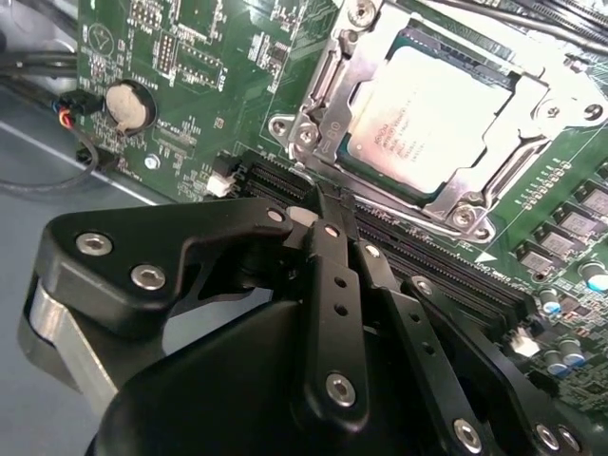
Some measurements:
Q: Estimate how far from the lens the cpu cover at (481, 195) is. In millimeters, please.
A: The depth is 141mm.
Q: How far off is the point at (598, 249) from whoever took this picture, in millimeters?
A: Its depth is about 145mm.
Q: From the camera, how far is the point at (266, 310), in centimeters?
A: 8.3cm from the camera.
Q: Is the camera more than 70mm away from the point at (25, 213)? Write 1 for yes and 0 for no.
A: 1
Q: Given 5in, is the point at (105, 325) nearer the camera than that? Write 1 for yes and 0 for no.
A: 1
